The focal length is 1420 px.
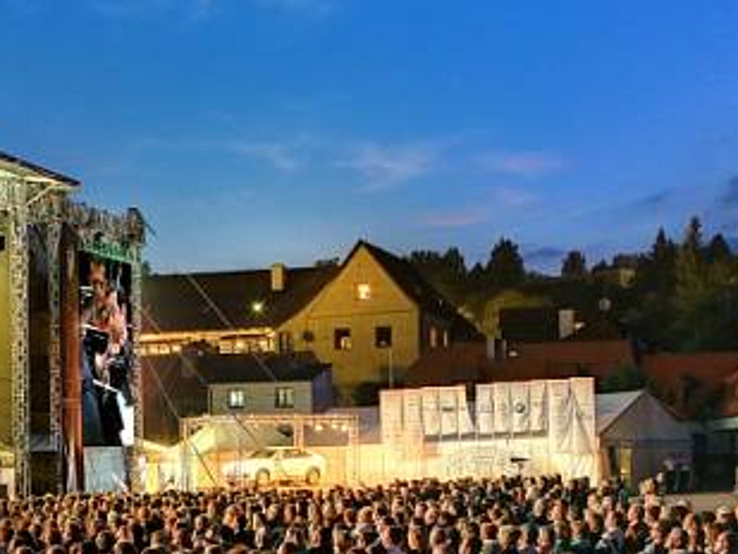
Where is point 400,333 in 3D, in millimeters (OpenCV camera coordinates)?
(1236, 2329, 59164)

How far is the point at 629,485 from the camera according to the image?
99.7ft

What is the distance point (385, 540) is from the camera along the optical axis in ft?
41.9

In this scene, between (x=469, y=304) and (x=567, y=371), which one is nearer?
(x=567, y=371)

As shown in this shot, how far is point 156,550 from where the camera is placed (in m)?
10.9

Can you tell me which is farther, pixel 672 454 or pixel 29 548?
pixel 672 454

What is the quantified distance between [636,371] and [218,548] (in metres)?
42.6

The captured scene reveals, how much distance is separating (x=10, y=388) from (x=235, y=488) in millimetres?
6186

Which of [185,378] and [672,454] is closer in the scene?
[672,454]

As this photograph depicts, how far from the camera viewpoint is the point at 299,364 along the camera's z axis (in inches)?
2003

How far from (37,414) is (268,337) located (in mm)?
27521

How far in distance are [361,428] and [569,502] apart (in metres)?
12.5

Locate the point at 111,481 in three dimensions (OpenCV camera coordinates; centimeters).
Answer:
(-576, 457, 3124)

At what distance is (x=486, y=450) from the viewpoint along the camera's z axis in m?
30.3

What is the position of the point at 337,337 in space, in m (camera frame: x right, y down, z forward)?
(-1.33, 2.58, 60.41)

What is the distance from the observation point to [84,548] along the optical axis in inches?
453

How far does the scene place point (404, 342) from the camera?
194 feet

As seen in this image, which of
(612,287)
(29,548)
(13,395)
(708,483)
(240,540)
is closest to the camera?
(29,548)

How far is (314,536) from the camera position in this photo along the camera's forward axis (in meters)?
13.6

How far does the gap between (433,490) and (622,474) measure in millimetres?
10798

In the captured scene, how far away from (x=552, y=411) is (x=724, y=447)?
59.0 feet

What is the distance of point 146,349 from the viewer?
52.3 m

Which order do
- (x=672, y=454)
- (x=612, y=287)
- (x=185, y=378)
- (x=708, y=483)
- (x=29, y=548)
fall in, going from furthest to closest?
1. (x=612, y=287)
2. (x=185, y=378)
3. (x=708, y=483)
4. (x=672, y=454)
5. (x=29, y=548)
